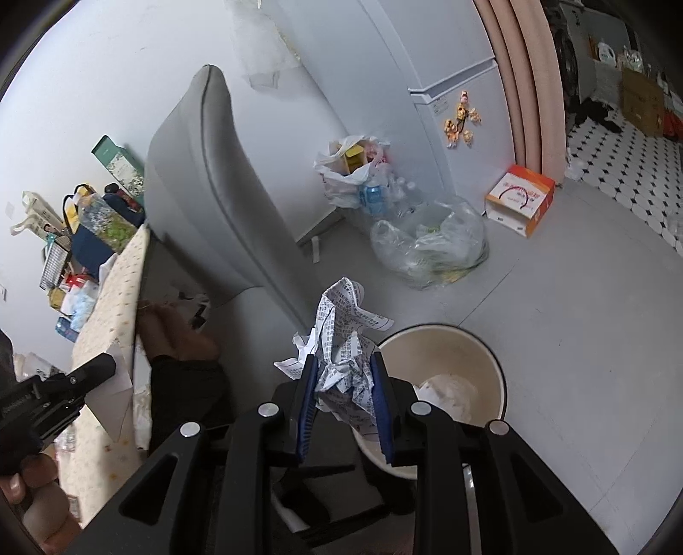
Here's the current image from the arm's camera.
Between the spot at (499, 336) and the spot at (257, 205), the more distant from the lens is the spot at (499, 336).
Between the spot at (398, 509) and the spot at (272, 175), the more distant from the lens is the spot at (272, 175).
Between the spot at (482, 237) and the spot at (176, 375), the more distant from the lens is the spot at (482, 237).
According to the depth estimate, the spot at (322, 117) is 92.6 cm from the camera.
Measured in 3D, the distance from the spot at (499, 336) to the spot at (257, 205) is 74.2 cm.
